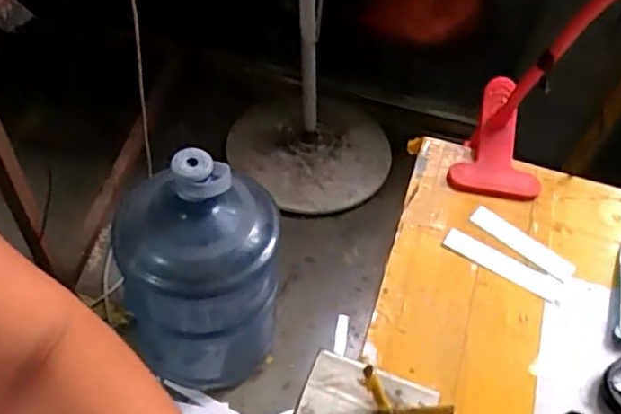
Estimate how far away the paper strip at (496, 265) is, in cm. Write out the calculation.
Edge pixels: (445, 236), (563, 297)
Physical size ≈ 9.8 cm
Size in the image = √((563 - 445)² + (297 - 236)²) = 133 px
Focal length ≈ 640 px
Distance = focal length · physical size / size in the image = 640 · 9.8 / 133 = 47.2 cm
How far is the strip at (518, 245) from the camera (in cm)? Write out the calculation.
Edge pixels: (473, 212), (572, 276)
Physical size ≈ 9.0 cm
Size in the image = √((572 - 473)² + (276 - 212)²) = 118 px
Distance = focal length · physical size / size in the image = 640 · 9.0 / 118 = 48.8 cm
